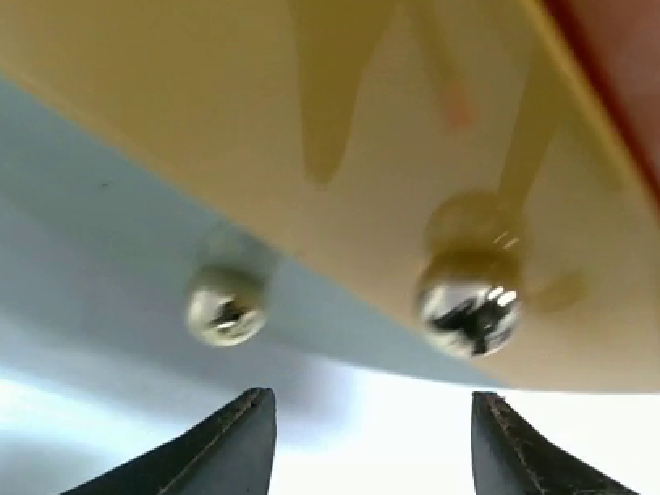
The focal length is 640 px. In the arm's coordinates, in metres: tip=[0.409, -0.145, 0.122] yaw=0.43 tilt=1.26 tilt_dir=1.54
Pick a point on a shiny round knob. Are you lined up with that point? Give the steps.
Shiny round knob: at (224, 303)
Spot straight below the gripper: (118, 408)
Offset right in the picture ≈ -0.006 m (measured in the arm's xy plane; from this camera angle, the point appears right of the landing spot)
Offset up in the picture ≈ 0.028 m
Picture right, in the arm's axes = (cos(yaw), sin(yaw)) = (cos(0.43), sin(0.43)) = (0.909, 0.417)
Picture up, in the arm's axes = (-sin(yaw), cos(yaw)) = (-0.417, 0.909)
Move = offset right · picture right + offset up · picture up = -0.006 · (0.909, 0.417) + 0.028 · (-0.417, 0.909) = (-0.017, 0.023) m
Goal = tip + move = (0.409, -0.145) + (-0.017, 0.023) = (0.392, -0.122) m
Length of the move = √((-0.017)² + 0.023²) = 0.029 m
Lined up (within 0.02 m)? 0.029 ≥ 0.02, so no
